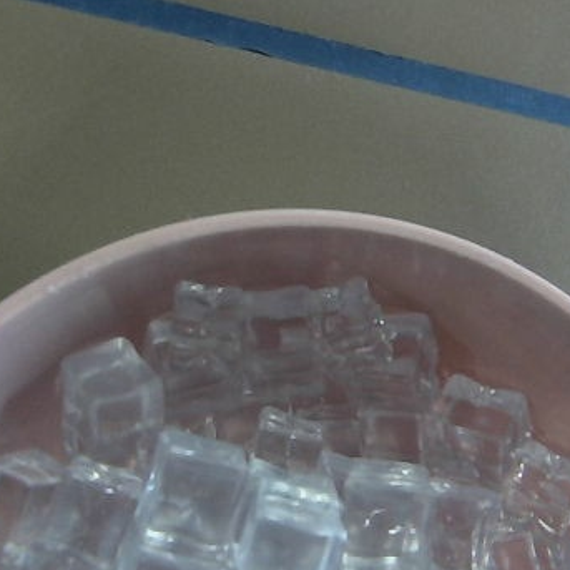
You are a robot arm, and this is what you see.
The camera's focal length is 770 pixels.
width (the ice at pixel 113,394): 1 inch
